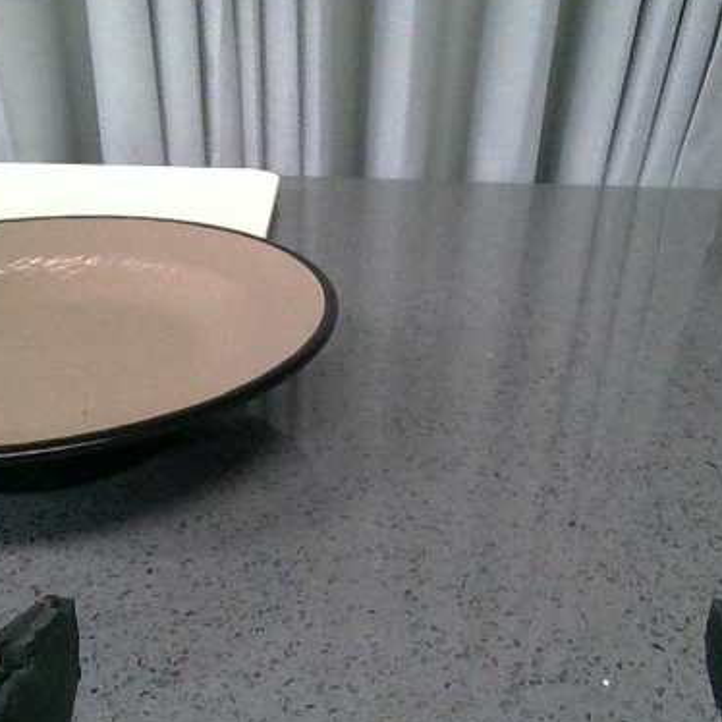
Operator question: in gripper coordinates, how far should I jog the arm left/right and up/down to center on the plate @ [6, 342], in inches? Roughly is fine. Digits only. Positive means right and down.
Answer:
-5, 2
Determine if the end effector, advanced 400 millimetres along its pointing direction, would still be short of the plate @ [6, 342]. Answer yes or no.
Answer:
No.
